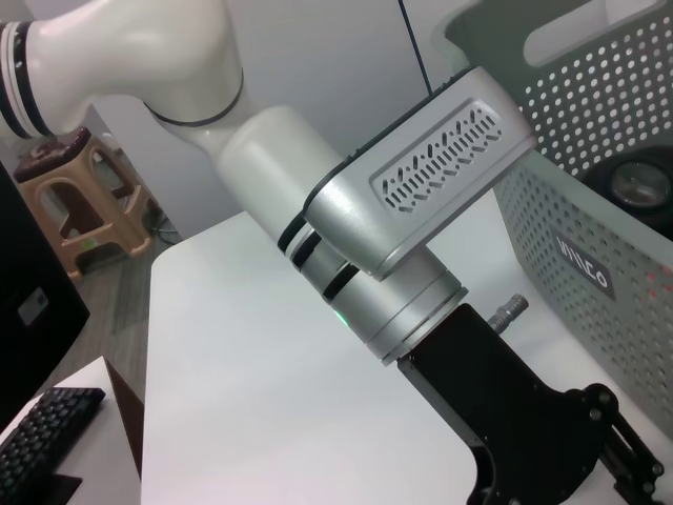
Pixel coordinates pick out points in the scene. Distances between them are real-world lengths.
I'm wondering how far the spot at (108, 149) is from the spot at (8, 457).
1786 mm.
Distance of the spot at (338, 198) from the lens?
251 mm.
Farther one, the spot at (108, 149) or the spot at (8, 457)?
The spot at (108, 149).
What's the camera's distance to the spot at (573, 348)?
420 mm.
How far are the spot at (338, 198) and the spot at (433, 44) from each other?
192 mm.
